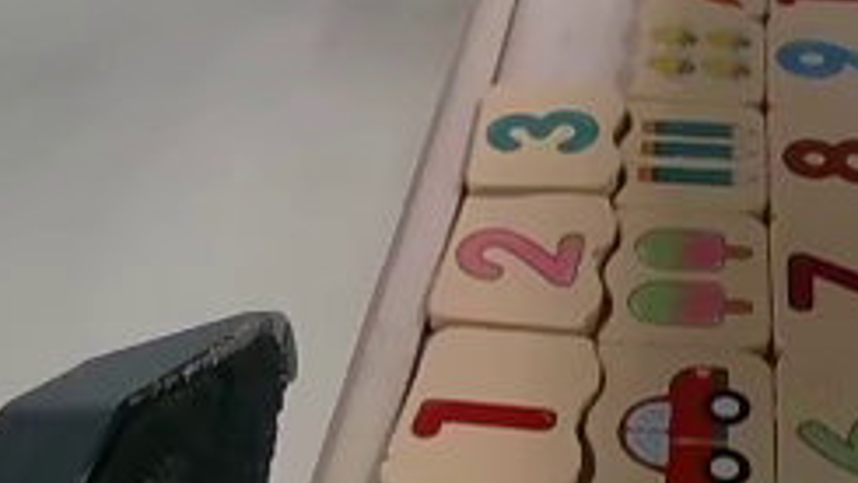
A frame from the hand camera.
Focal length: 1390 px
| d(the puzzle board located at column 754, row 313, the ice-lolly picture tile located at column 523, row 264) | 4 cm |
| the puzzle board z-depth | 23 cm |
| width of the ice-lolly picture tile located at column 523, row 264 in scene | 3 cm |
